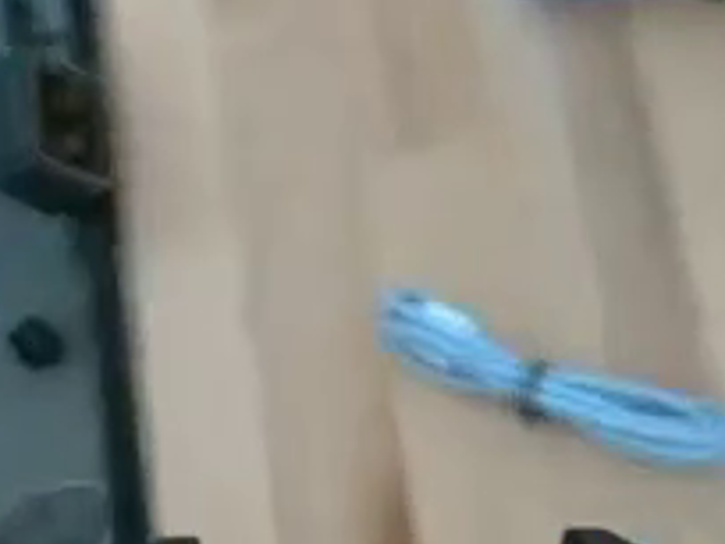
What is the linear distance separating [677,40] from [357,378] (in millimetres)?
135

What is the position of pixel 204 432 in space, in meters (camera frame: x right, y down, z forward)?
(-0.053, 0.053, 0.374)

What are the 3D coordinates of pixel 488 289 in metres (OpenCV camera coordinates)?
(0.036, 0.006, 0.347)

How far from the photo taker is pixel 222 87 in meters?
0.409

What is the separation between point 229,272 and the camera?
1.268 ft

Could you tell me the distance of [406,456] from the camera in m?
0.343

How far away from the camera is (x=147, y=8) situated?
43.3cm

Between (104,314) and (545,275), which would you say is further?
(104,314)

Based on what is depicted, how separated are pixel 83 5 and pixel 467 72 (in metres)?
0.166

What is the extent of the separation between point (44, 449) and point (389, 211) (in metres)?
1.121

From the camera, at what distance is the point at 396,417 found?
13.67 inches

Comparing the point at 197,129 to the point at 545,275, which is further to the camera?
the point at 197,129

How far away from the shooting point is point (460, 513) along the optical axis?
0.331 metres

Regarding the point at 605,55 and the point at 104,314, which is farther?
the point at 104,314

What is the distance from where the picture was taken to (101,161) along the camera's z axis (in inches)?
16.21

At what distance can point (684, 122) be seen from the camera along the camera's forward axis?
337mm

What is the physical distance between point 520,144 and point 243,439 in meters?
0.126

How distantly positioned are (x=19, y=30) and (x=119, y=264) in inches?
4.22

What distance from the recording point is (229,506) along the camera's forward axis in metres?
0.363

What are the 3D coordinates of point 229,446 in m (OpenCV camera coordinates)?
(-0.044, 0.057, 0.369)
